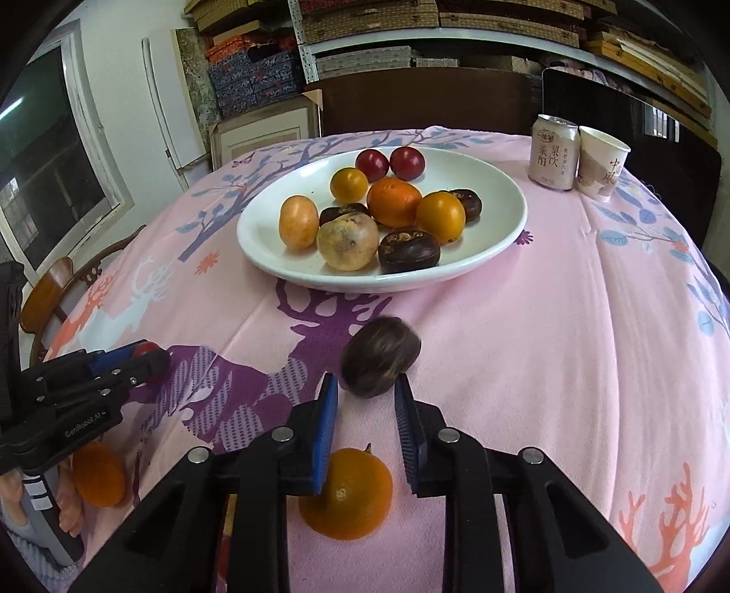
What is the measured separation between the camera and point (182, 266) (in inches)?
10.60

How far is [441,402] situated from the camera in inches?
5.35

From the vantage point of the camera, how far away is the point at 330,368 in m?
0.16

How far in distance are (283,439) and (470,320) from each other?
0.13m

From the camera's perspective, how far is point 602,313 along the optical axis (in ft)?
0.48

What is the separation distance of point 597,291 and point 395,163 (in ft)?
0.79

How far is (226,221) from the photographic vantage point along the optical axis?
1.046ft

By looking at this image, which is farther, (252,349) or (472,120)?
(472,120)

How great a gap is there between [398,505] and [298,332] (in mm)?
120

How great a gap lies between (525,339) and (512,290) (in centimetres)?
4.1

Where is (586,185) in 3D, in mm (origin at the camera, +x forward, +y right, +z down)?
(246, 277, -158)

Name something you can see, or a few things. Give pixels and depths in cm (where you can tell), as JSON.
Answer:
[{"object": "wooden chair", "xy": [59, 292]}, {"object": "drink can", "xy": [552, 153], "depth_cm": 23.9}, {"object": "paper cup", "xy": [600, 164]}, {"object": "blurred dark brown fruit", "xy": [381, 357], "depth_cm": 12.1}, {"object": "white oval plate", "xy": [497, 183], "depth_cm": 23.2}]

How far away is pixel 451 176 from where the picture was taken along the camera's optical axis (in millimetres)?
280

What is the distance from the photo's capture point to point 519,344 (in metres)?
0.15

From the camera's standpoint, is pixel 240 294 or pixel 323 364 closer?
pixel 323 364

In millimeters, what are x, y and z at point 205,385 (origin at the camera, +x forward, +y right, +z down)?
(161, -108, 49)

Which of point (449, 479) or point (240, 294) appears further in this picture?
point (240, 294)

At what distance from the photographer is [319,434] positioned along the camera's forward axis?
0.08 m
